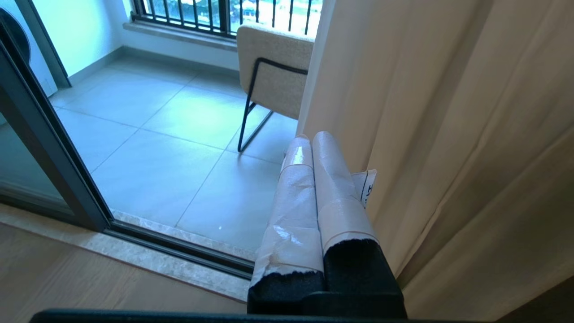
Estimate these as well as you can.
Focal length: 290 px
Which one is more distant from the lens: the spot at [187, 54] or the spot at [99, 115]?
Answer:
I'd go with the spot at [187, 54].
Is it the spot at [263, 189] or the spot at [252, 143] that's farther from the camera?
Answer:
The spot at [252, 143], by depth.
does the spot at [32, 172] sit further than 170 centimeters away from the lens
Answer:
no
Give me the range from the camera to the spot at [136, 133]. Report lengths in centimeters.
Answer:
Estimated at 180 centimeters.
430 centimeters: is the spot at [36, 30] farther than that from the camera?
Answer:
no
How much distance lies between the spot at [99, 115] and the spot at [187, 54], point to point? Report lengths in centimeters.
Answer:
That's roughly 87 centimeters.
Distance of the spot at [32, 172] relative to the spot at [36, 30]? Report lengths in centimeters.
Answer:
Around 123 centimeters, point to point.
